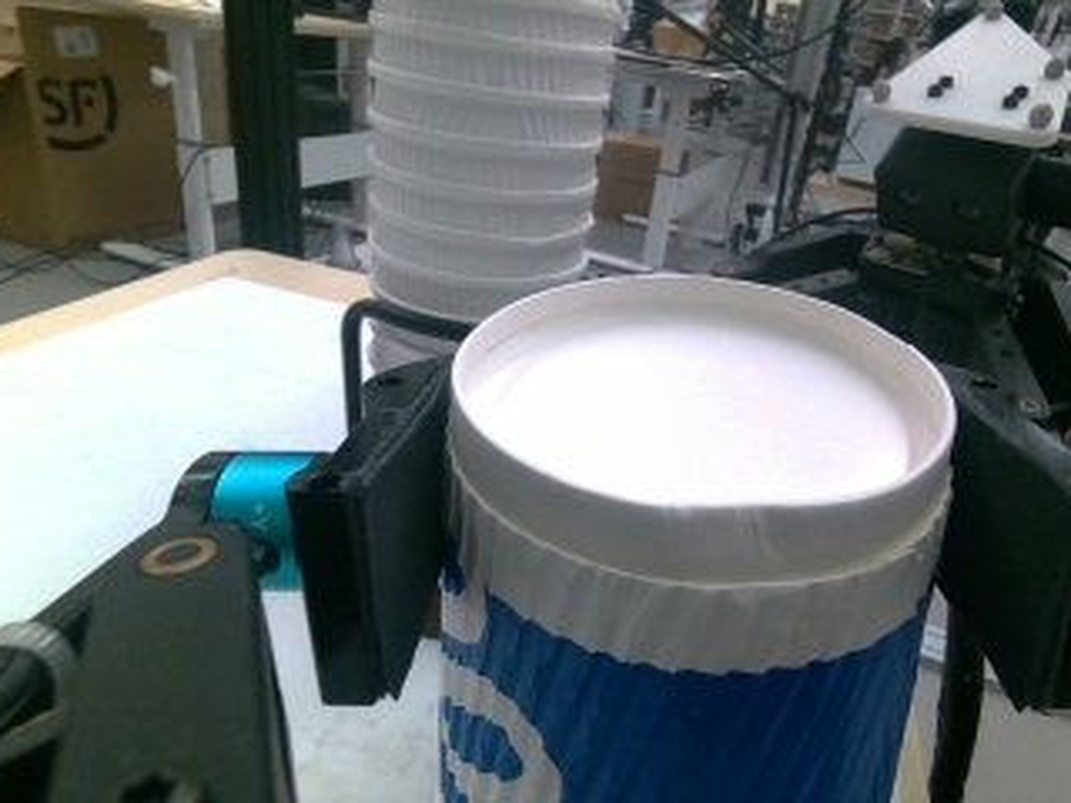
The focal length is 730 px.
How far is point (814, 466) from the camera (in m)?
0.081
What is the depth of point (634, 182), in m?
3.411
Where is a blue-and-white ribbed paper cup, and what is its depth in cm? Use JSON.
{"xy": [704, 426], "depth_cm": 8.7}
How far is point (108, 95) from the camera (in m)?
2.107
